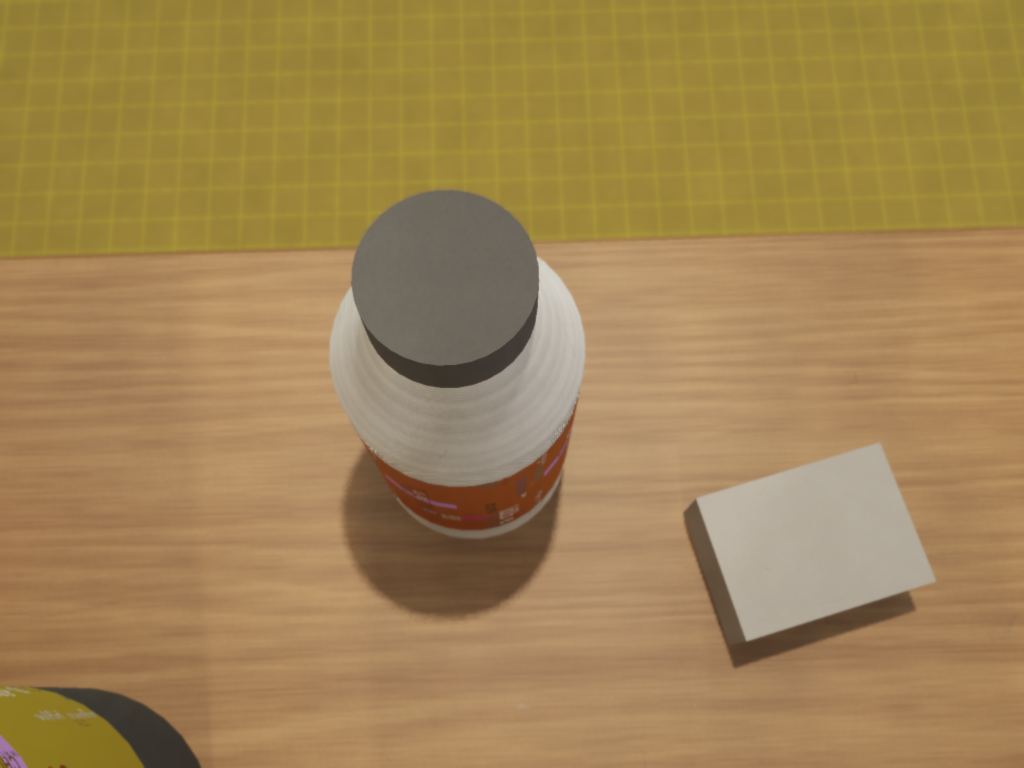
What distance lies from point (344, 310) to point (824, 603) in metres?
0.136

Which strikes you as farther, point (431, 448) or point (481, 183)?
point (481, 183)

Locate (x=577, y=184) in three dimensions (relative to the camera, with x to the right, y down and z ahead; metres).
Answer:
(0.071, -0.216, 1.175)

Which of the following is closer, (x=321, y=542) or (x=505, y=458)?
(x=505, y=458)

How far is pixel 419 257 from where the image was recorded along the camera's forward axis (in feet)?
0.570

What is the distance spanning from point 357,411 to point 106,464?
0.121 meters

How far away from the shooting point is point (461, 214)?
176mm

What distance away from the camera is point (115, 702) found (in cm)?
25.8

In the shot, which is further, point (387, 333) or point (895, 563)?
point (895, 563)

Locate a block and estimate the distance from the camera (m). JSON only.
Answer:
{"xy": [806, 543], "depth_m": 0.263}

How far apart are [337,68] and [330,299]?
98.0 centimetres

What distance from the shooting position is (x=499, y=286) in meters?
0.172

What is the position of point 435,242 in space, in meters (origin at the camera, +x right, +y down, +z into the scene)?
(-0.012, -0.023, 0.174)

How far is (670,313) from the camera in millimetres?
302

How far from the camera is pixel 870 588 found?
260 mm

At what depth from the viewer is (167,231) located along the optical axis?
1.161m

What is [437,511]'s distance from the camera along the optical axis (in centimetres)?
24.8

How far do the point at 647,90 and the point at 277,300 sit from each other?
0.977 meters
